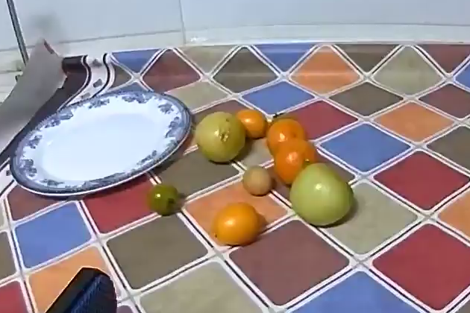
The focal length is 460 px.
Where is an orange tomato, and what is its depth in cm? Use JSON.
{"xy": [295, 154], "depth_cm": 40.5}
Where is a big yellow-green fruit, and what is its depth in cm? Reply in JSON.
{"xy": [221, 137], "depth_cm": 43.4}
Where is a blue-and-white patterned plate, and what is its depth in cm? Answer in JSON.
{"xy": [101, 141], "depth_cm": 50.3}
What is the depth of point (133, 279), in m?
0.33
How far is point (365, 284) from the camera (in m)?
0.32
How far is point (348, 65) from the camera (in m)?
0.61
